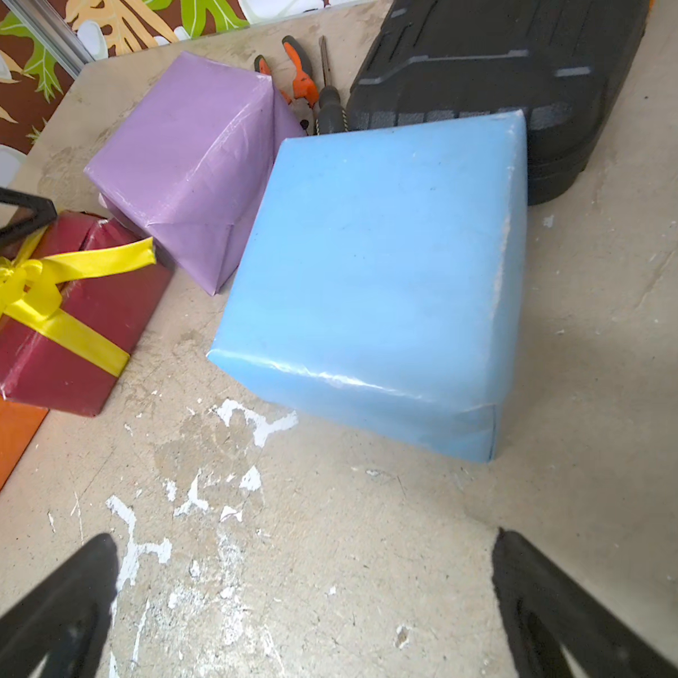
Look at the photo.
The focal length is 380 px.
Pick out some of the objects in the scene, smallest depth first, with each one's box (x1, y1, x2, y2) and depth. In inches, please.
- light blue wrapped box: [208, 112, 527, 461]; 6.5 in
- black plastic case: [347, 0, 649, 205]; 7.1 in
- purple wrapped box: [85, 53, 304, 295]; 9.9 in
- orange handled pliers: [254, 35, 319, 107]; 13.1 in

